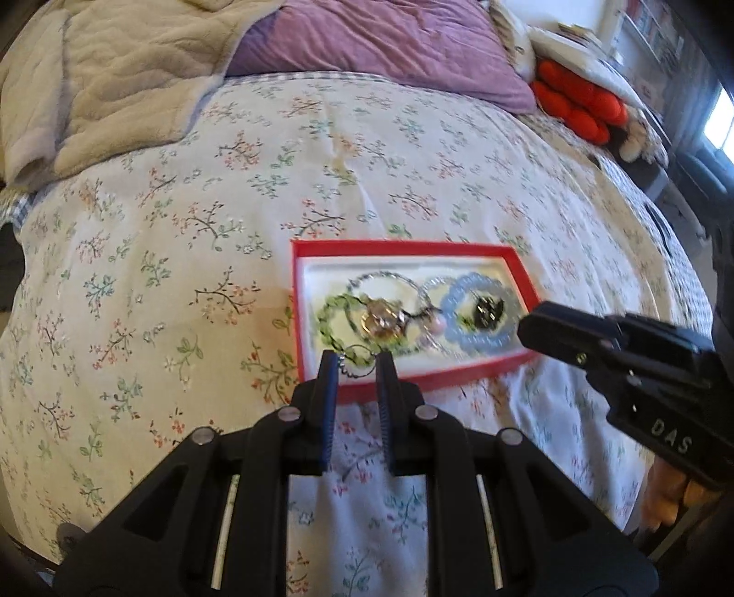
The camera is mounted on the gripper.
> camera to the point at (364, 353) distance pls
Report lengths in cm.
15.5 cm
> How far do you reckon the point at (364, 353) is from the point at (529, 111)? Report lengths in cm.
86.0 cm
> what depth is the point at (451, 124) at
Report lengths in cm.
37.1 cm
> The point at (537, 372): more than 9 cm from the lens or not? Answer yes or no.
yes
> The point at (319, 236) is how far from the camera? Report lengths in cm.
24.7 cm
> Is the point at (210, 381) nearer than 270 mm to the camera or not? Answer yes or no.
yes
